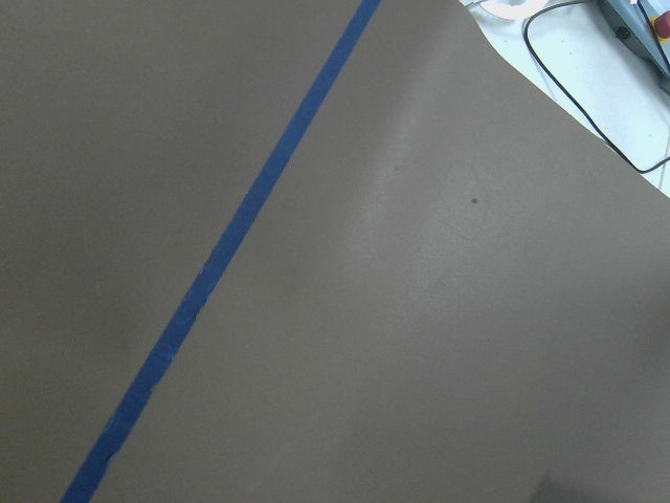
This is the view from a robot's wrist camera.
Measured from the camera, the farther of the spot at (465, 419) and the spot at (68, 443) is the spot at (465, 419).
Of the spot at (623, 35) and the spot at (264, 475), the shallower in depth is the spot at (264, 475).
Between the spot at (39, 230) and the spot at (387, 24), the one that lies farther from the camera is the spot at (387, 24).
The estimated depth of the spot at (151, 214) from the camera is 23.0 centimetres.
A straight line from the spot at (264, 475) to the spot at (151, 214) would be 13.3 centimetres long.
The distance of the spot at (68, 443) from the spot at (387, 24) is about 29.1 centimetres.
